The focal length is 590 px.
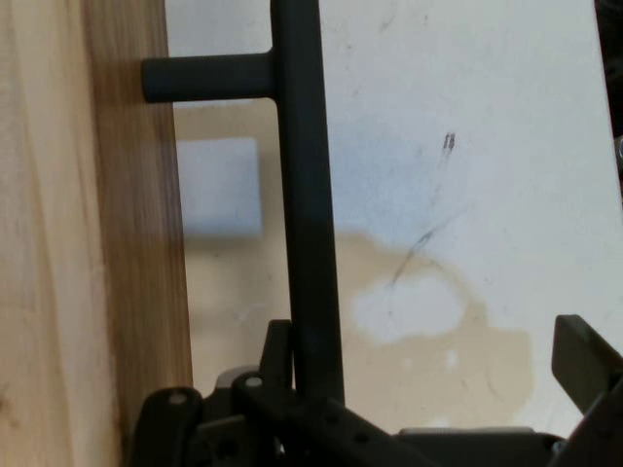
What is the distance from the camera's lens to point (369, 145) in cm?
25.3

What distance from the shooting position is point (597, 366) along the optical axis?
0.466 feet

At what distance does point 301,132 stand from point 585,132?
15.1cm

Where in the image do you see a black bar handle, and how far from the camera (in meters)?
[310, 223], 0.168 meters

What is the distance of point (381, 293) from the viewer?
10.01 inches

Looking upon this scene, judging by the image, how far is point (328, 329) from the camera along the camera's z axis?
0.562 feet

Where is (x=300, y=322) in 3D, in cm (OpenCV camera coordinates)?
(-0.3, 2.6, 17.0)

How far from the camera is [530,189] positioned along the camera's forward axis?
25.5 cm

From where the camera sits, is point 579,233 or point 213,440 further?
point 579,233

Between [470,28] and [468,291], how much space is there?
11.3cm

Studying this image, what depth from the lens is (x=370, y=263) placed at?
10.00 inches

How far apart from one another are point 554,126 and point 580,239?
5.0 centimetres

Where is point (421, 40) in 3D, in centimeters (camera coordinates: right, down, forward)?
(4.7, -8.3, 25.3)

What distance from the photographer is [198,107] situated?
0.25 metres

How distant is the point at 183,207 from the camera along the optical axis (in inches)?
9.86

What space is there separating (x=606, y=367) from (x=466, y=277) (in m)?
0.12

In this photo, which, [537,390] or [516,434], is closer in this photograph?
[516,434]

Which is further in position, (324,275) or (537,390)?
(537,390)
